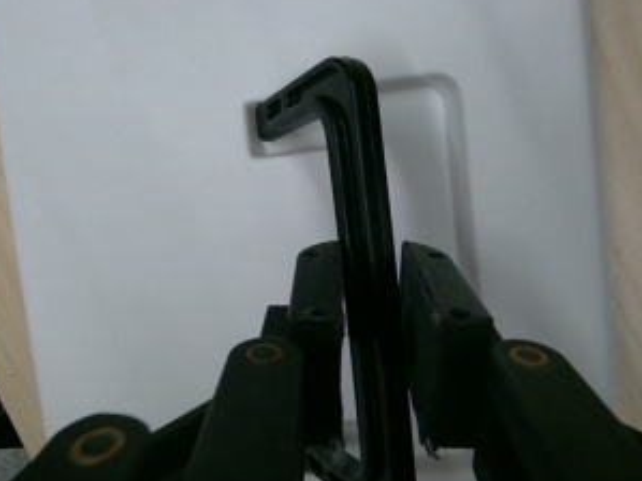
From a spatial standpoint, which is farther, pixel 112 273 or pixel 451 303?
pixel 112 273

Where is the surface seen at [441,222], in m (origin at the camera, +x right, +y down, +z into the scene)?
(0.033, -0.005, 0.127)

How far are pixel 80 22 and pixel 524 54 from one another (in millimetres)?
126

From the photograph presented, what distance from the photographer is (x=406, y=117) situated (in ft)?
0.42

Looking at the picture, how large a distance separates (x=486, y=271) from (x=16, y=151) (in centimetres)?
15.0

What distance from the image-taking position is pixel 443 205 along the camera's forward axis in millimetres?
133

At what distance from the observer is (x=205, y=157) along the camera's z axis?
0.14 m

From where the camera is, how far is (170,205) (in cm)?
14.0

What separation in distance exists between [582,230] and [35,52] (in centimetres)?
17.3

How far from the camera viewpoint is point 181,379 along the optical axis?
15.2 centimetres

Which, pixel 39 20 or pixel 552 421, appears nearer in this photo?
pixel 552 421

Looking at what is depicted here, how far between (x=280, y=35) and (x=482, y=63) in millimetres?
55

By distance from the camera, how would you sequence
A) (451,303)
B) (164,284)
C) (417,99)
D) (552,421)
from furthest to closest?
(164,284), (417,99), (451,303), (552,421)

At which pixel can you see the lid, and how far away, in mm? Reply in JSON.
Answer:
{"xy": [149, 202], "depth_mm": 141}

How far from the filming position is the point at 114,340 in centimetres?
15.4

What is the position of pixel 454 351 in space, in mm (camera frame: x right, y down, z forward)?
(20, 17, 71)

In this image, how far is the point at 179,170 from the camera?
0.453 ft

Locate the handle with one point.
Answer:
(353, 149)

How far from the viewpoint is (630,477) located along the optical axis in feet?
0.15
